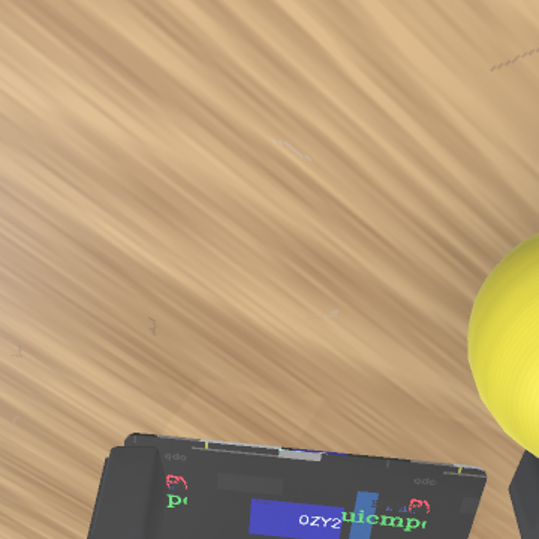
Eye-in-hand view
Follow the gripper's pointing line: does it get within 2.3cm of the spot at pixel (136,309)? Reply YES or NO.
NO
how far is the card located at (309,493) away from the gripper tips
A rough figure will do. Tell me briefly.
3cm away.
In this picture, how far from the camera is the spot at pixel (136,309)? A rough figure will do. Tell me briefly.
About 14cm.
